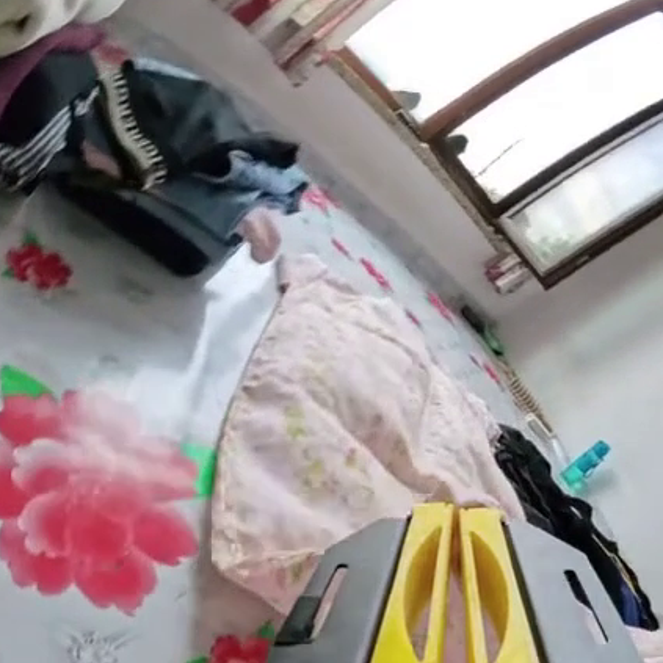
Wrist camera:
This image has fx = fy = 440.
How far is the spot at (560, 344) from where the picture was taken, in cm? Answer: Around 204 cm.
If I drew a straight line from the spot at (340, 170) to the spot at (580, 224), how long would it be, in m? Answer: 1.10 m
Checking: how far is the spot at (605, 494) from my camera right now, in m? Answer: Its depth is about 1.48 m.
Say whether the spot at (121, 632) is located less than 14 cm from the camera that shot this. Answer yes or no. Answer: No
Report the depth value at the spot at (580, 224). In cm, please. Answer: Depth: 191 cm.
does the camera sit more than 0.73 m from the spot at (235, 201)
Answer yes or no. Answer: No
